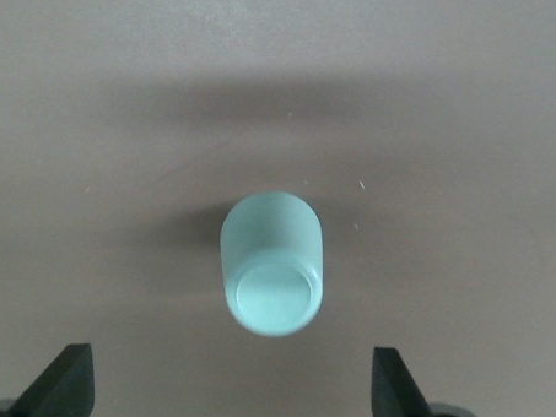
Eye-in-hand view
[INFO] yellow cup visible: NO.
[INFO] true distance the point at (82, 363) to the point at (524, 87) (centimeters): 32
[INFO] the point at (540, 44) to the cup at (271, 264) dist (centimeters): 23
